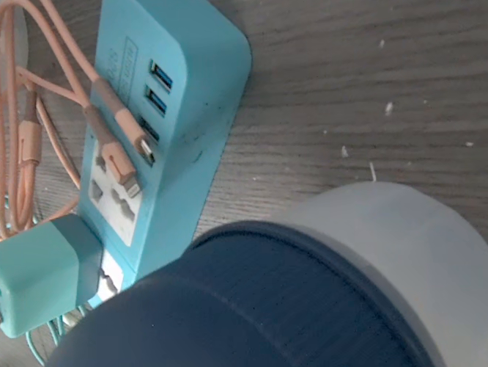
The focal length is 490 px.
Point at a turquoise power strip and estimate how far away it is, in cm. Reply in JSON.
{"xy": [172, 54], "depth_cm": 16.3}
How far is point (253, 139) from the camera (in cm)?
19.5
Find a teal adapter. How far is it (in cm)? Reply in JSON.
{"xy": [40, 268], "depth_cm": 21.3}
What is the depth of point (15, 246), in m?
0.218
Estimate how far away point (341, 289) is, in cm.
10.7
